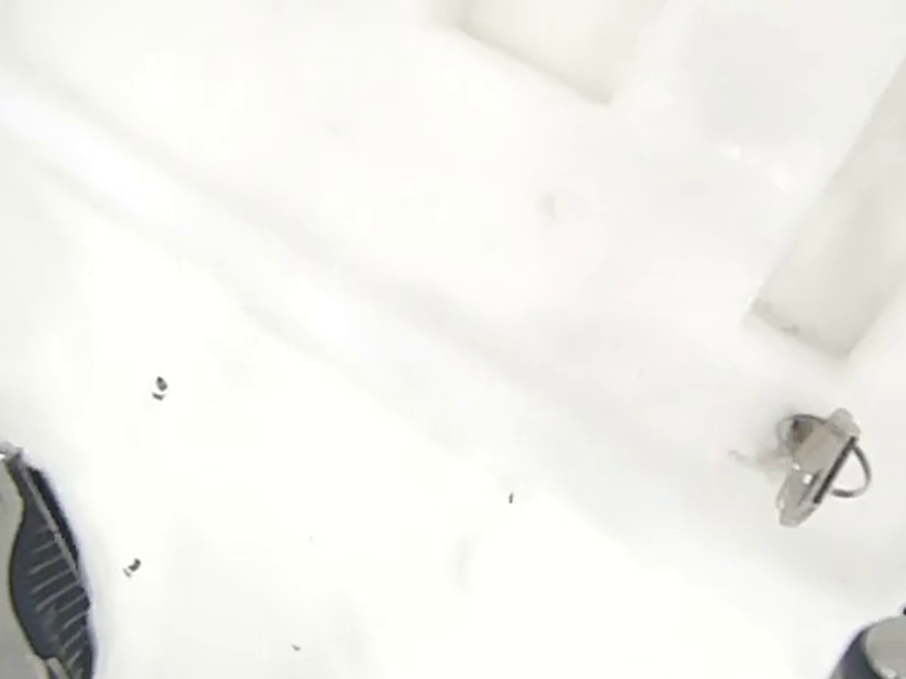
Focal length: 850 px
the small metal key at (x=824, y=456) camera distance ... 17cm.
